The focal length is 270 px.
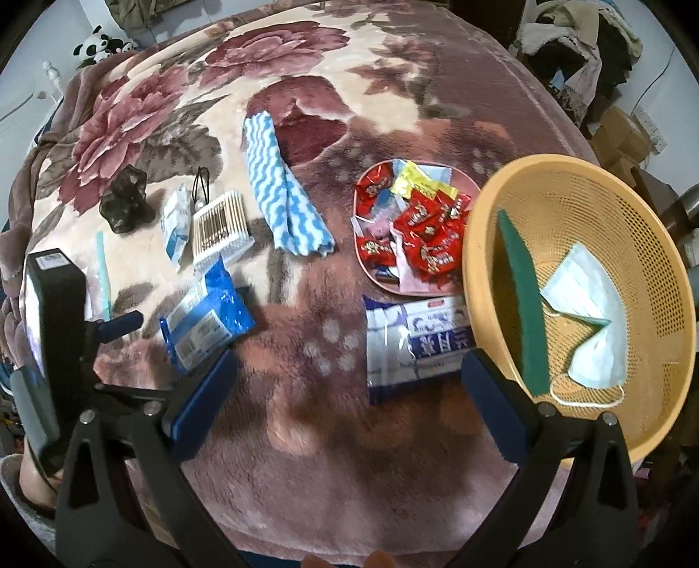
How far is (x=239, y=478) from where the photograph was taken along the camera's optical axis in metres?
0.183

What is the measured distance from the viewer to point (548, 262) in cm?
23.9

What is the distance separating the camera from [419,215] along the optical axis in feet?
0.766

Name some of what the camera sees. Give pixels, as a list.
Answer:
- basket [646, 418]
- face mask [613, 325]

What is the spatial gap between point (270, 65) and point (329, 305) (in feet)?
1.769

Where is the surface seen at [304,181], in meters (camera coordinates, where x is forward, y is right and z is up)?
(0.278, -0.045, 0.106)

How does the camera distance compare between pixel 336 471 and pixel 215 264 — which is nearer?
pixel 336 471

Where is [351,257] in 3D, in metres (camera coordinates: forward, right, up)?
(0.255, 0.005, 0.020)

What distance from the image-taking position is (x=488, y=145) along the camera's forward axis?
289mm

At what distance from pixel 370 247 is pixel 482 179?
0.169 m

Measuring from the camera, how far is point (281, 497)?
17.7 centimetres

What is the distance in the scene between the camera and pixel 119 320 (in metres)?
0.179

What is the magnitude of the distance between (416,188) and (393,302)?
11.0 cm

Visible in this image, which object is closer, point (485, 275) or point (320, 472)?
point (485, 275)

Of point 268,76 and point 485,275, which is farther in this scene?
point 268,76

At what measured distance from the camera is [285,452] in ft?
0.644

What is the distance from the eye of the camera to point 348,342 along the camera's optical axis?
0.763ft

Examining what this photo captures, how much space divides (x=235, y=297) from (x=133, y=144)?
56.7 cm
